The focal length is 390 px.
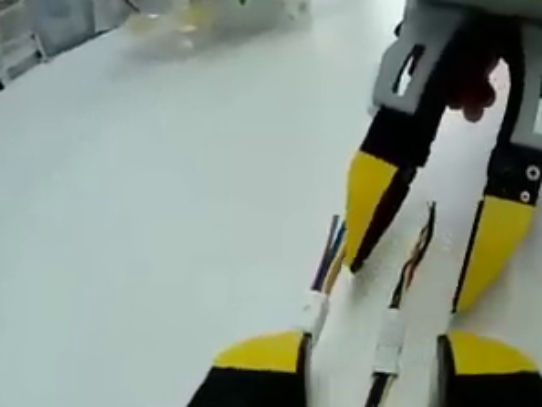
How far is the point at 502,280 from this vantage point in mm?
163

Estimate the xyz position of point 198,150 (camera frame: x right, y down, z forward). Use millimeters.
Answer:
(-63, -43, 324)

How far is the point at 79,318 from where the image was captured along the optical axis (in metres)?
0.20

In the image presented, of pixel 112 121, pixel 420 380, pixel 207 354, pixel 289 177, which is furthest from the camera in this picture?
pixel 112 121

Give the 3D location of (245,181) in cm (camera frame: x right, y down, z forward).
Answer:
(-1.8, -1.5, 27.4)

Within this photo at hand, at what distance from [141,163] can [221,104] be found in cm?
11.5

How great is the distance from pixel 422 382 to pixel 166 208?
0.20 metres

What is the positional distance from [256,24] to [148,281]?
0.53 metres

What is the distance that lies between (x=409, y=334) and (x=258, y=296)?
0.08m

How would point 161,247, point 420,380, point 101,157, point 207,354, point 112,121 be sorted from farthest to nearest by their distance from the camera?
point 112,121 → point 101,157 → point 161,247 → point 207,354 → point 420,380

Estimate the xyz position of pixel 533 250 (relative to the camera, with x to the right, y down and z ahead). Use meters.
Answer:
(0.136, 0.030, 0.170)

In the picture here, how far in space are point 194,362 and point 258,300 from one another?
0.05 metres

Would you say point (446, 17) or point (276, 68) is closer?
point (446, 17)

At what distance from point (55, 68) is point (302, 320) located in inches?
34.93

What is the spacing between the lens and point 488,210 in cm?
12.7

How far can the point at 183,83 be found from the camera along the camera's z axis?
0.48 meters

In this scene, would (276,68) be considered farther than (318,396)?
Yes

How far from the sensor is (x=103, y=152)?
0.36m

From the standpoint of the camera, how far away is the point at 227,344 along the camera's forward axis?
0.570 feet

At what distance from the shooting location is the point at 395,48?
158 millimetres

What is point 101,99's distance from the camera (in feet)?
1.63

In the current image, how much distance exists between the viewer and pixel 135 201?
11.06 inches

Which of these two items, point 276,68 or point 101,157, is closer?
point 101,157
